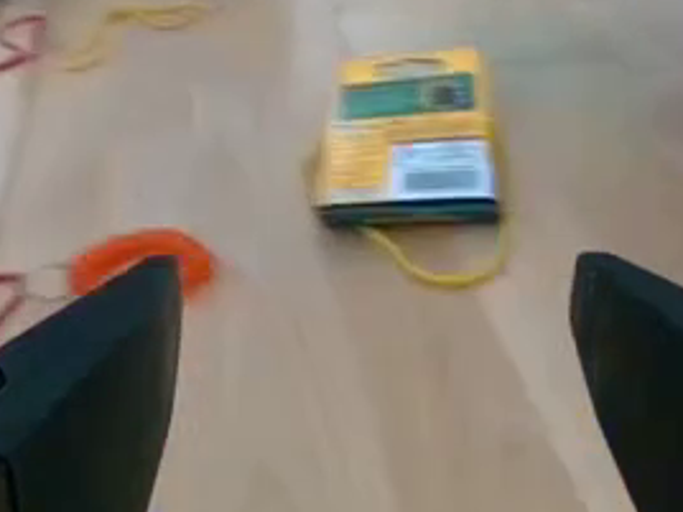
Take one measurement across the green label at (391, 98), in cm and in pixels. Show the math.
Real size ≈ 6.0 cm
Endpoints: (343, 103), (473, 91)
Size in pixels = √((473 − 343)² + (103 − 91)²) = 131 px
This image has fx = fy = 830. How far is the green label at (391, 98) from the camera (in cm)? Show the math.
Depth = focal length × real size ÷ size in pixels = 830 × 6.0 ÷ 131 = 38.0 cm
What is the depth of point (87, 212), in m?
0.380
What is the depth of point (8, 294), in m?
0.341
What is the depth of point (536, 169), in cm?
34.7
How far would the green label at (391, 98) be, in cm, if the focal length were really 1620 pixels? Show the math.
Depth = focal length × real size ÷ size in pixels = 1620 × 6.0 ÷ 131 = 74.2 cm
